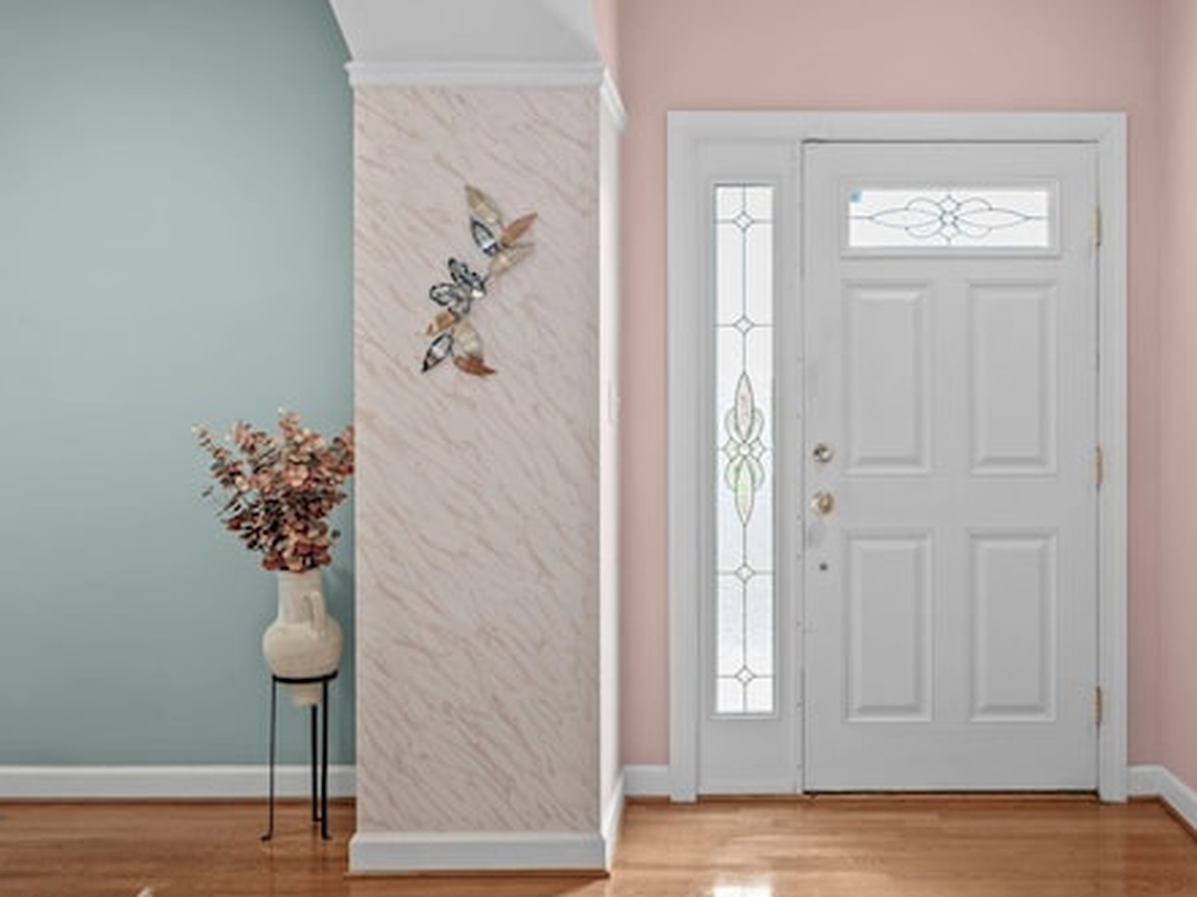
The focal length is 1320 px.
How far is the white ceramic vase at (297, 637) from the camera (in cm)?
381.2
